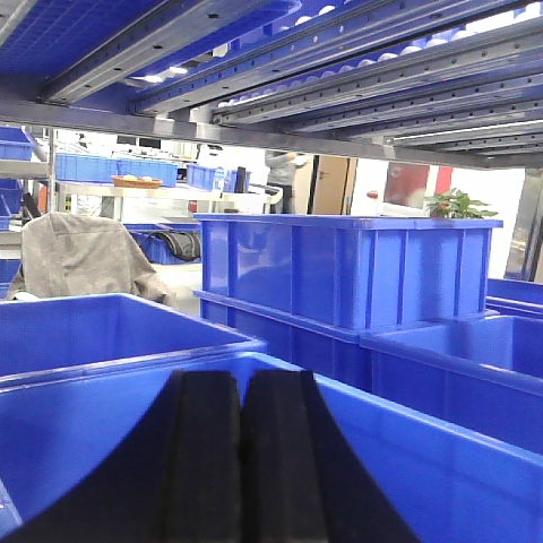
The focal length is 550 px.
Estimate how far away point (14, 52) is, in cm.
72.0
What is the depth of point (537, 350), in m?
0.842
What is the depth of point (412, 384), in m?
0.666
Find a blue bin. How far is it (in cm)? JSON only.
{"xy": [347, 272], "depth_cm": 76.9}
